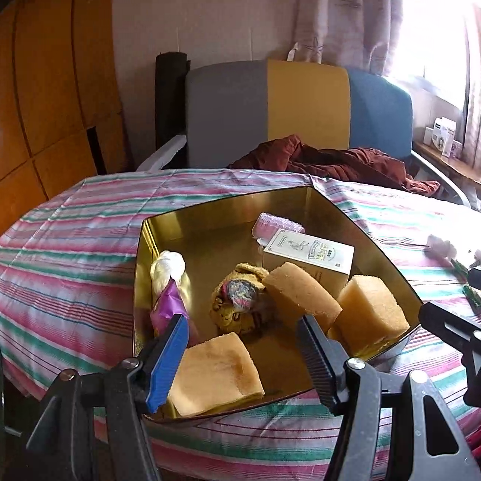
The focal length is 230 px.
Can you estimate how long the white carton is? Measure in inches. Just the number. 3.8
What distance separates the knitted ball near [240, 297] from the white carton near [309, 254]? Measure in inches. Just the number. 3.6
